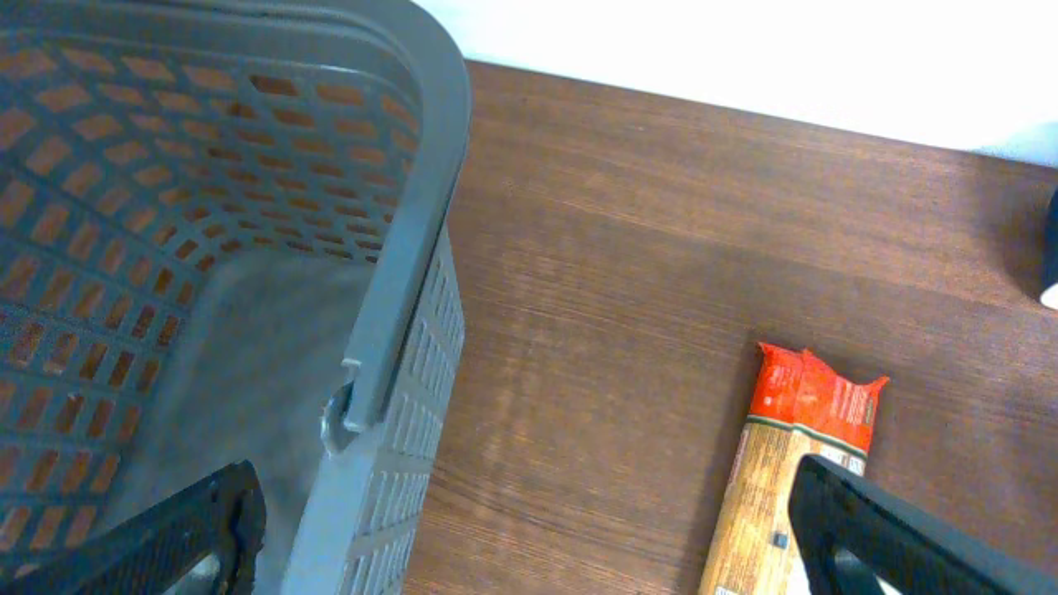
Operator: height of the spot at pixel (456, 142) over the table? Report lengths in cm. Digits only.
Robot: 28.5
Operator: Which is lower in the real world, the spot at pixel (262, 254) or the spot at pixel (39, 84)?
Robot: spot at pixel (262, 254)
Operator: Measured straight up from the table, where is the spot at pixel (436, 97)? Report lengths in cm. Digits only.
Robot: 28.6
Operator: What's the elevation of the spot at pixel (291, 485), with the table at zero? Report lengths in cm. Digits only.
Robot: 3.3
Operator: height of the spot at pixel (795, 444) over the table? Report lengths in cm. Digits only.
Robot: 3.7
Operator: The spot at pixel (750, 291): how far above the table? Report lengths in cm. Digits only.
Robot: 0.0
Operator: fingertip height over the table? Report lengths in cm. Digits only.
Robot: 34.2
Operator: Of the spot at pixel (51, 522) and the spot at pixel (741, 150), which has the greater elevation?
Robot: spot at pixel (51, 522)
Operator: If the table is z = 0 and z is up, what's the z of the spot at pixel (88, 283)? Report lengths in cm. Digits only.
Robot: 13.9
